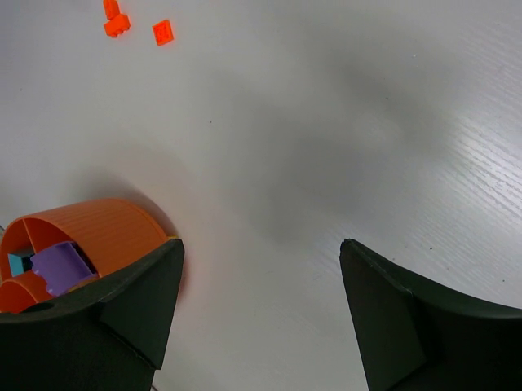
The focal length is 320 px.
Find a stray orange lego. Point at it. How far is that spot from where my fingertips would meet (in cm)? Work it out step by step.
Where the fingertips would meet: at (260, 246), depth ≈ 14.9 cm
Stray orange lego: at (161, 30), depth ≈ 27.2 cm
Forward = object depth − fingertip depth = 27.2 − 14.9 = 12.3 cm
Right of the fingertips ≈ -8.7 cm
Down from the fingertips ≈ -16.6 cm
Straight-line distance = √(forward² + right² + down²) = √(12.3² + (-8.7)² + (-16.6)²) = 22.4 cm
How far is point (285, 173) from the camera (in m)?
0.257
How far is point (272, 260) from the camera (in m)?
0.280
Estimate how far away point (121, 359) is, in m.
0.085
